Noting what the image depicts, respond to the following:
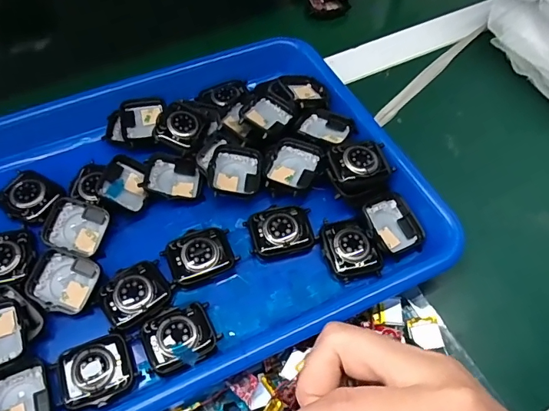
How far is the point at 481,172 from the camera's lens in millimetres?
376

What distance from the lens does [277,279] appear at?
0.990ft

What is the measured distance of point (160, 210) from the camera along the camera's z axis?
0.318 meters

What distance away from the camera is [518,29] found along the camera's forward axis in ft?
1.370

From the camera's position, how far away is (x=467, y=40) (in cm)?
44.5

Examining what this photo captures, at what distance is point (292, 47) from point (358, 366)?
0.297 meters

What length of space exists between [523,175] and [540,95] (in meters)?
0.097

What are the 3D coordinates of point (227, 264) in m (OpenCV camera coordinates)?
(-0.032, 0.039, 0.297)

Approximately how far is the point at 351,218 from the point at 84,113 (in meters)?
0.268

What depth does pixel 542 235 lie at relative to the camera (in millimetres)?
351

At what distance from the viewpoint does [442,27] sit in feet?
1.598

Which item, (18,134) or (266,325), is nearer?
(266,325)

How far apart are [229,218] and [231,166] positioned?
0.134 feet

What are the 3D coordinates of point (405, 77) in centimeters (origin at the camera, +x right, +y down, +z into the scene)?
(12.5, -12.3, 43.5)

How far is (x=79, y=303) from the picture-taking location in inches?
11.00

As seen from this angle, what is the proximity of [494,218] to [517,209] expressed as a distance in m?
0.019

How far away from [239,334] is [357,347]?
0.107 metres

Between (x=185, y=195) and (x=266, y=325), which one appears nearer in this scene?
(x=266, y=325)

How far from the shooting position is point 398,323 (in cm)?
29.2

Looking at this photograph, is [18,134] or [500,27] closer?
[18,134]

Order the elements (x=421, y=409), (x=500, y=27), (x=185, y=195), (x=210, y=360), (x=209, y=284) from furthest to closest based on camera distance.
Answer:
(x=500, y=27)
(x=185, y=195)
(x=209, y=284)
(x=210, y=360)
(x=421, y=409)

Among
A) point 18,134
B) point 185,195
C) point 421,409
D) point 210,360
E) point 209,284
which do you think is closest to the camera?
point 421,409

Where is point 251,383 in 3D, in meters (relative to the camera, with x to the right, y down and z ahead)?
(-0.014, 0.104, 0.259)
